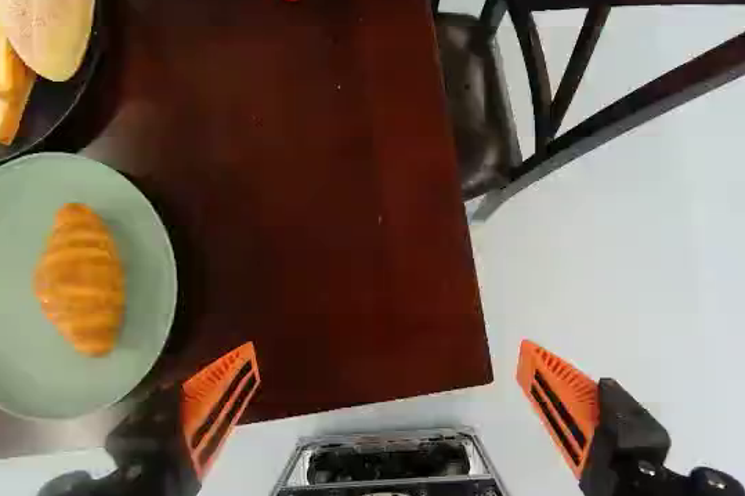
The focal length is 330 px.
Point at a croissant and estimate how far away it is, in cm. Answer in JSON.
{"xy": [79, 275], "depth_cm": 28.0}
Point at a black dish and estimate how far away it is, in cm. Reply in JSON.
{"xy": [51, 102], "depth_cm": 31.4}
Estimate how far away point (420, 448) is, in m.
1.002
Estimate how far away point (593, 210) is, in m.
1.024
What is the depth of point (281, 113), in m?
0.318
